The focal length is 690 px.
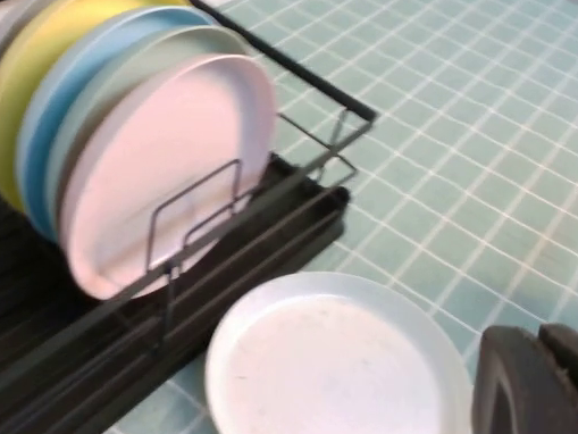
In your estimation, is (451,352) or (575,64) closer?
(451,352)

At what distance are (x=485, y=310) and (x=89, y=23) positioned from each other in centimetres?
36.7

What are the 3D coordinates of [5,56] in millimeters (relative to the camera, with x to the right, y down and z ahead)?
(-169, -96, 409)

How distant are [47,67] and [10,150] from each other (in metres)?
0.057

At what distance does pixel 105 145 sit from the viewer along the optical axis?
377 millimetres

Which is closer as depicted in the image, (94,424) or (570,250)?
(94,424)

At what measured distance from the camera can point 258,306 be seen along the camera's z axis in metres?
0.513

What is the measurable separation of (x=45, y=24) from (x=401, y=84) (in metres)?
0.463

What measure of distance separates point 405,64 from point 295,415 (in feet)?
1.603

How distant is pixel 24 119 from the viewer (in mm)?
400

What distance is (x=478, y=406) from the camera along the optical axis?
0.116 meters

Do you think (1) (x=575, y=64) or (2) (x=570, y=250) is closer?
(2) (x=570, y=250)

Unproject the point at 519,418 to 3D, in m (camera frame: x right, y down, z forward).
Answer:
(0.028, 0.025, 0.087)

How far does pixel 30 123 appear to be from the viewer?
393mm

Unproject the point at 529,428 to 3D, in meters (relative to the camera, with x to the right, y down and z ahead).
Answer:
(0.028, 0.025, 0.084)

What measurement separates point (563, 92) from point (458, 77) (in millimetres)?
128

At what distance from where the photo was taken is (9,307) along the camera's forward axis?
0.481 m

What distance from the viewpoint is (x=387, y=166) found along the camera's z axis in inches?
26.41

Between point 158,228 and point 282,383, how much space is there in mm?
137

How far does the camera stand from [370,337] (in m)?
0.518

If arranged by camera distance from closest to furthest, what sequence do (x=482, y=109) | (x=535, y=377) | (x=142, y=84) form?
1. (x=535, y=377)
2. (x=142, y=84)
3. (x=482, y=109)

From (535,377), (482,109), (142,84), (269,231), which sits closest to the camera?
(535,377)

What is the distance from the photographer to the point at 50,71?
39.4cm
